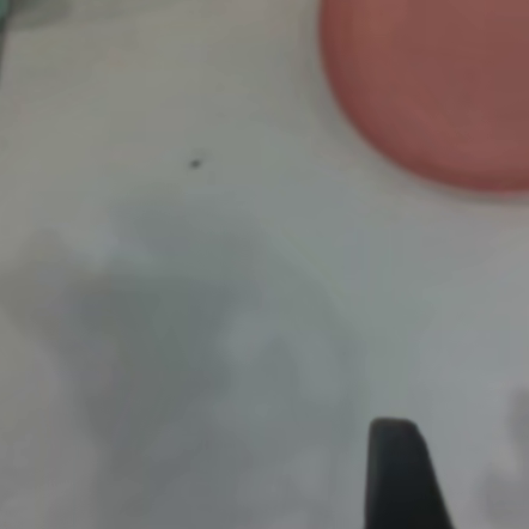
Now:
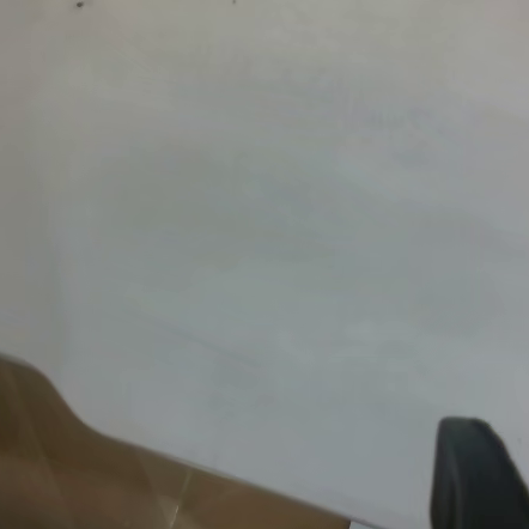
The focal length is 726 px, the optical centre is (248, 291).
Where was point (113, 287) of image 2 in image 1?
[291, 509]
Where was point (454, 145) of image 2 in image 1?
out of view
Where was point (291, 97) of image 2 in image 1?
[453, 224]
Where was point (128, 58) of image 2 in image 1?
[251, 215]
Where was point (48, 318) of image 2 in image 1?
out of view
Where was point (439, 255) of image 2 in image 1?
out of view
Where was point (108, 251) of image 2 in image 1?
[277, 465]
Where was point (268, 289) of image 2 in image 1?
[473, 493]
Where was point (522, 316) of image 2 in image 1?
out of view
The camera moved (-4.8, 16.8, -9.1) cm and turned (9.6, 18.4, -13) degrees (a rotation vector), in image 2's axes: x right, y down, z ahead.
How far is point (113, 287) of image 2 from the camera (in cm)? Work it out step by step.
In image 1: (291, 509)
Lens distortion: small
Corrected for the turn = (291, 509) rotated by (-9.6, -18.4, 13) degrees = (-23, 640)
Parallax in y = 640 − 287 = 353 px
Pixels from centre = 640 − 291 = 349 px
Depth = (focal length × move down − pixels from centre × move ahead) ÷ parallax = (726 × 16.8 − 349 × (-9.1)) ÷ 353 = (12196.8 − (-3175.9)) ÷ 353 = 15372.7 ÷ 353 = 43.5 cm
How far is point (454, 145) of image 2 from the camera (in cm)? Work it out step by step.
In image 1: out of view, so can't triangulate
Depth by eye ≈ 46.9 cm
